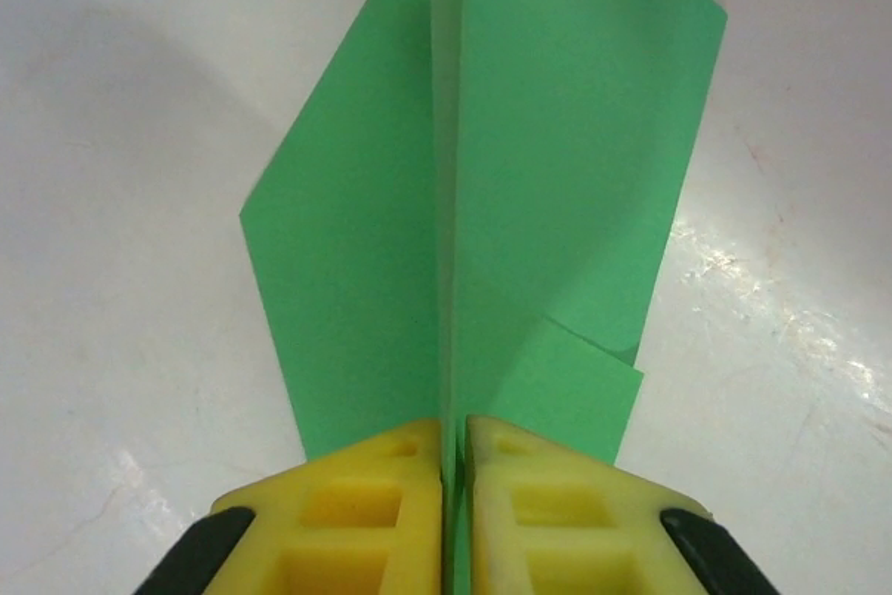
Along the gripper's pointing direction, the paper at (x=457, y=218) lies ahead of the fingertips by 5 centimetres.
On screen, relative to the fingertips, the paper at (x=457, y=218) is higher.
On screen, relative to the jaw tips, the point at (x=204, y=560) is lower.
